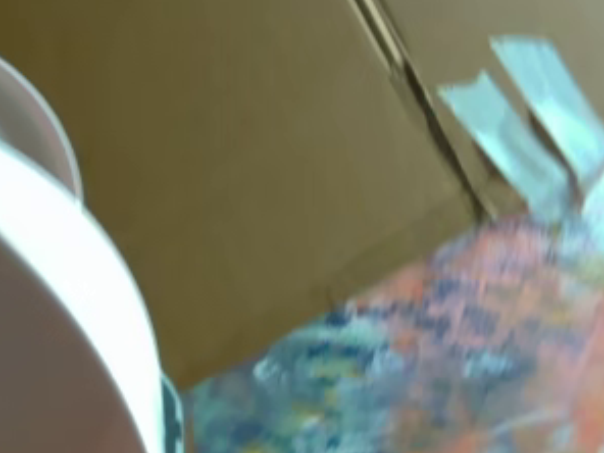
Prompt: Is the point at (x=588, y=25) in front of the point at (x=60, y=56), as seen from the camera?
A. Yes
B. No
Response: B

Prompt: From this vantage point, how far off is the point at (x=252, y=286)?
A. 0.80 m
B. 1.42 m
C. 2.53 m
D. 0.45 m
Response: A

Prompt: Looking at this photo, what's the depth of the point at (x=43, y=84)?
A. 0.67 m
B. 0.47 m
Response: A

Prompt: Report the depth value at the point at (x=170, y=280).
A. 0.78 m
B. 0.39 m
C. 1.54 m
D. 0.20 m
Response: A

